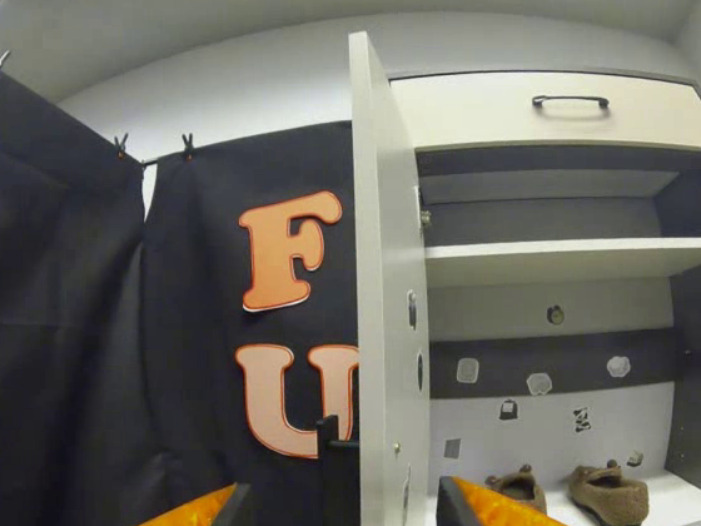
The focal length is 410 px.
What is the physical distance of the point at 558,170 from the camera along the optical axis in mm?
646

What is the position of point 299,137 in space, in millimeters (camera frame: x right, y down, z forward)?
(-171, -495, 1312)

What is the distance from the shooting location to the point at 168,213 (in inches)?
51.78

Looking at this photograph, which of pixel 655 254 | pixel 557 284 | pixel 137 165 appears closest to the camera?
pixel 655 254

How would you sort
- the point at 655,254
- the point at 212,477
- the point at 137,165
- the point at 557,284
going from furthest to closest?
the point at 137,165
the point at 212,477
the point at 557,284
the point at 655,254

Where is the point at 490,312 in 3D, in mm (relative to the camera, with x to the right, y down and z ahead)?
(289, 111, 785)

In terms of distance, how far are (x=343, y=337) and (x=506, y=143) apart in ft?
2.228

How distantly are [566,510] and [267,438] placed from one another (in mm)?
781

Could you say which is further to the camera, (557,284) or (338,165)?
(338,165)

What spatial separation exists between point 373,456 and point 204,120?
1.976 meters

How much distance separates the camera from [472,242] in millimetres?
815

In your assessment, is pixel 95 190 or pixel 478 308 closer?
pixel 478 308

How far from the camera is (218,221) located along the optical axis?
1.248 metres

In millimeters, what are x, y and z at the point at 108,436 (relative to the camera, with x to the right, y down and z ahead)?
(-688, 534, 877)

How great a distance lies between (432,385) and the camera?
2.537ft

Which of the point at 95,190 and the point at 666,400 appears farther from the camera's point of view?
the point at 95,190

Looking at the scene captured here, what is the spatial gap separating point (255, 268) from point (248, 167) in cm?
43.3

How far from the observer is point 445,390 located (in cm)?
76.4

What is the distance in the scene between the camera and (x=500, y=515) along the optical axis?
0.329 ft

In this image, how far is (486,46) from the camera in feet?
5.779

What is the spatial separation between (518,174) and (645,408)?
62.5 cm

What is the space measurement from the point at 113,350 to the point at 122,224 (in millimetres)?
513

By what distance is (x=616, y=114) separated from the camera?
0.520 meters
